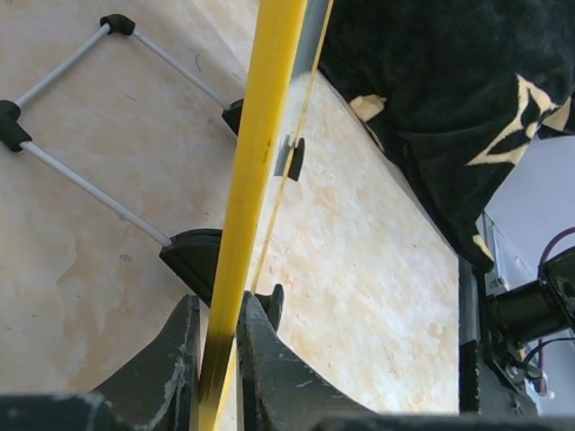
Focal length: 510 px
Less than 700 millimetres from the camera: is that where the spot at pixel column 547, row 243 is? no
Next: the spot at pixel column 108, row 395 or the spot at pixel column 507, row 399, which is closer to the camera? the spot at pixel column 108, row 395
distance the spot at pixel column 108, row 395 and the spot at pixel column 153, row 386 8 millimetres
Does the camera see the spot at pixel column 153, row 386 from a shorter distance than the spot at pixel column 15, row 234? yes
